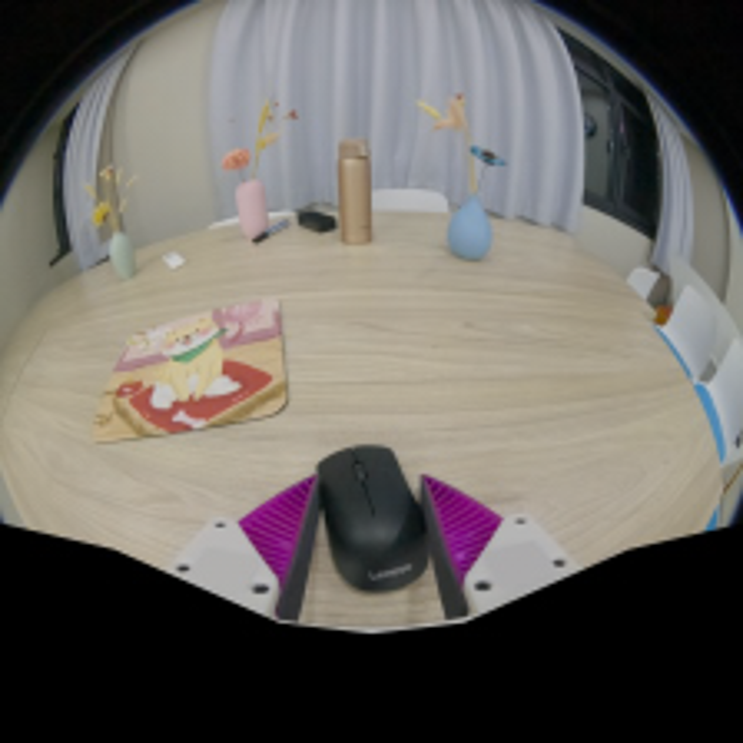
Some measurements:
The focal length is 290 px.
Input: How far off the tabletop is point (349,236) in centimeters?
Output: 1.8 centimetres.
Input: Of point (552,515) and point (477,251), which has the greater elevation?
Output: Point (477,251).
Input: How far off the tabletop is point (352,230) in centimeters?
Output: 3.0 centimetres.
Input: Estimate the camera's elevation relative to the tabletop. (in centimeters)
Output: 20.1 centimetres.
